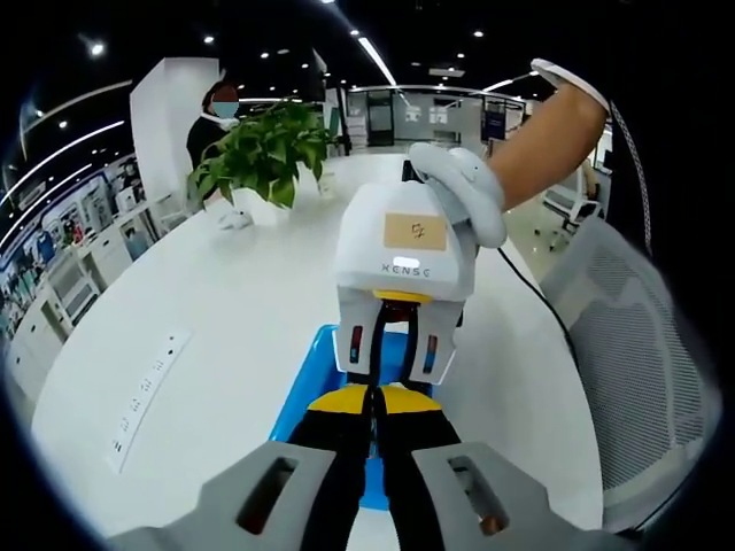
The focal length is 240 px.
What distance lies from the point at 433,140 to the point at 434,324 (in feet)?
21.045

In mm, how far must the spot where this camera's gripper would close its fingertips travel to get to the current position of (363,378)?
47

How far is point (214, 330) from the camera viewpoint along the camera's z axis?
318 mm

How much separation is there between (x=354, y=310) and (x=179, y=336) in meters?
0.348

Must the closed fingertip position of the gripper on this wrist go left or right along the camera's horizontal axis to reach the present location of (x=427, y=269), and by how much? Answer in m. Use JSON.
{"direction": "right", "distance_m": 0.018}

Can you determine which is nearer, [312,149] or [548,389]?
[548,389]

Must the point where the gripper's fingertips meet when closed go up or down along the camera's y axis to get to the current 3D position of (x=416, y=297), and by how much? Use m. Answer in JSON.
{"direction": "up", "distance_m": 0.050}

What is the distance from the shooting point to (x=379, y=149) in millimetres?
5405

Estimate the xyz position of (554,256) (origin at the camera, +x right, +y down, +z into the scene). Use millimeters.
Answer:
(1595, -180, 1689)

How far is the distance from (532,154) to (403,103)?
6446 mm

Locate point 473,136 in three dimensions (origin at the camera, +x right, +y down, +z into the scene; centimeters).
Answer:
(254.0, -353.0, 495.0)

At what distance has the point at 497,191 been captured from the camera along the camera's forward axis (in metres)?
0.096

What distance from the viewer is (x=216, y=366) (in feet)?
0.861

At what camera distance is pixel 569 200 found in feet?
4.892

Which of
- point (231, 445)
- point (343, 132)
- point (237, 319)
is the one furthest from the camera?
point (343, 132)

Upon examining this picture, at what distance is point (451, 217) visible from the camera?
0.327 ft

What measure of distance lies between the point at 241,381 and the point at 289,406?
0.112 meters

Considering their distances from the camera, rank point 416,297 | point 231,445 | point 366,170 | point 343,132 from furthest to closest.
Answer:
point 343,132
point 366,170
point 231,445
point 416,297

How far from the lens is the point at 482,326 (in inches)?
11.81

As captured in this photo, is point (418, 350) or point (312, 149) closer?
point (418, 350)

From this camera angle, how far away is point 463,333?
0.295m

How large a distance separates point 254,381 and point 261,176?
0.427 m

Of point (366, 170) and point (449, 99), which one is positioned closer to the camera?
point (366, 170)

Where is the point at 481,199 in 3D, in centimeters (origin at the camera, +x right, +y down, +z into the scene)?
(4.7, -3.3, 9.3)

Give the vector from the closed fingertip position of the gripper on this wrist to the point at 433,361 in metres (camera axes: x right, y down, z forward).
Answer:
(0.038, -0.002, 0.038)

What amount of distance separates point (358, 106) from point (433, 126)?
78.70 inches

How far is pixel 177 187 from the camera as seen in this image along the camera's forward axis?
1.815 meters
